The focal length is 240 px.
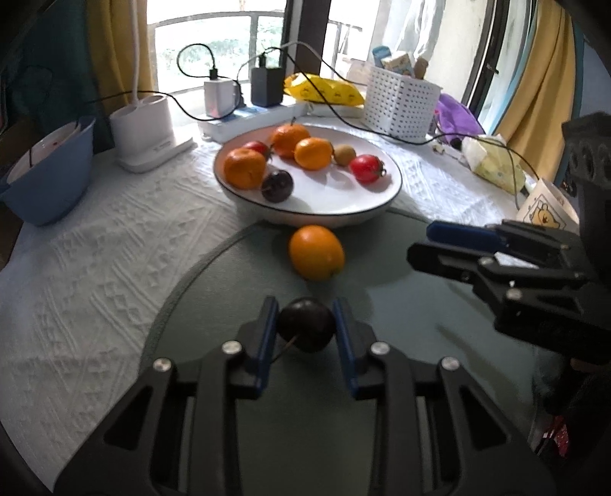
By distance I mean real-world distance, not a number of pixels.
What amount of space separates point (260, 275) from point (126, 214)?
0.152 m

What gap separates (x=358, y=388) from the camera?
0.065 meters

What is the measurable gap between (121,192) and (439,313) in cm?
32.2

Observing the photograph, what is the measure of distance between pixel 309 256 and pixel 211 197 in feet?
0.404

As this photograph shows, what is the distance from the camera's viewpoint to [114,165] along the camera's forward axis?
0.754ft

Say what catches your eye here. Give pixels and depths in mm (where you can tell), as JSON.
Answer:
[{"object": "round grey-green mat", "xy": [312, 419], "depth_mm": 97}, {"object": "loose orange", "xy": [316, 252], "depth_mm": 135}, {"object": "dark cherry", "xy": [306, 324], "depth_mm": 106}, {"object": "white plate", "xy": [382, 198]}]

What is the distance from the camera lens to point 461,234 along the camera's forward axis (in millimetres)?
133

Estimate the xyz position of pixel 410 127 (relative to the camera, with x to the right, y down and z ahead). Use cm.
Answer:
(17.0, -19.0, 31.0)

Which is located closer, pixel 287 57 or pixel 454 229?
pixel 454 229

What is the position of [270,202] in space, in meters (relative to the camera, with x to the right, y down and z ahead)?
(-0.026, -0.036, 0.185)

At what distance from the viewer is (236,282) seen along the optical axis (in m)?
0.147

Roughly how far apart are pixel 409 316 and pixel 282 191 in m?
0.131

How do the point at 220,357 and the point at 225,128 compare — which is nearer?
the point at 220,357

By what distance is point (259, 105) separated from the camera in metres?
0.315

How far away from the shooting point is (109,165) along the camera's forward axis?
230 mm

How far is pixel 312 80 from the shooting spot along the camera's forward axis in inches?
12.87

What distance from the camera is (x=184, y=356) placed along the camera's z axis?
11.0 centimetres
